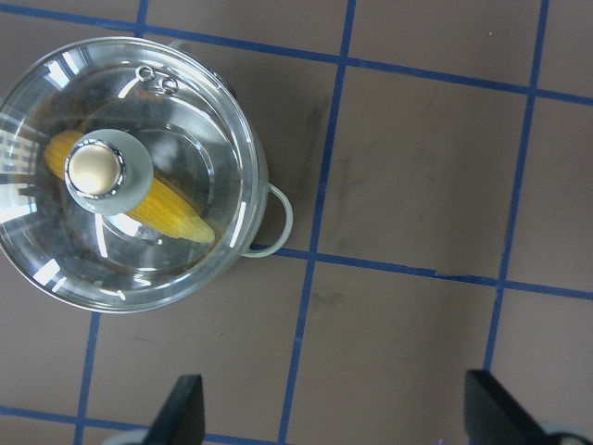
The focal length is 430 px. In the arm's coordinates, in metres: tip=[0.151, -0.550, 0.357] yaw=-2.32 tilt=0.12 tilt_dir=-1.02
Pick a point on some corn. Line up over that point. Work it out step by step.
Corn: pixel (163, 210)
Spot straight below the gripper: (300, 277)
Offset right in the picture ≈ -0.135 m
Offset up in the picture ≈ 0.079 m
Picture right, in the arm's axes = (cos(yaw), sin(yaw)) = (cos(-2.32), sin(-2.32)) = (-0.681, -0.732)
Picture up, in the arm's axes = (-sin(yaw), cos(yaw)) = (0.732, -0.681)
Move = offset right * picture right + offset up * picture up = -0.135 * (-0.681, -0.732) + 0.079 * (0.732, -0.681) = (0.150, 0.045) m
Goal = tip + move = (0.151, -0.550) + (0.150, 0.045) = (0.301, -0.505) m
Length of the move = sqrt(0.150^2 + 0.045^2) = 0.157 m
Lined up before moving (within 0.02 m)? 0.157 >= 0.02, so no
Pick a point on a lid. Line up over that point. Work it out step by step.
Lid: pixel (131, 173)
Spot straight below the gripper: (300, 277)
Offset right in the picture ≈ -0.134 m
Offset up in the picture ≈ 0.103 m
Picture right, in the arm's axes = (cos(yaw), sin(yaw)) = (cos(-2.32), sin(-2.32)) = (-0.681, -0.732)
Picture up, in the arm's axes = (-sin(yaw), cos(yaw)) = (0.732, -0.681)
Move = offset right * picture right + offset up * picture up = -0.134 * (-0.681, -0.732) + 0.103 * (0.732, -0.681) = (0.167, 0.028) m
Goal = tip + move = (0.151, -0.550) + (0.167, 0.028) = (0.318, -0.522) m
Length of the move = sqrt(0.167^2 + 0.028^2) = 0.169 m
Lined up before moving (within 0.02 m)? 0.169 >= 0.02, so no
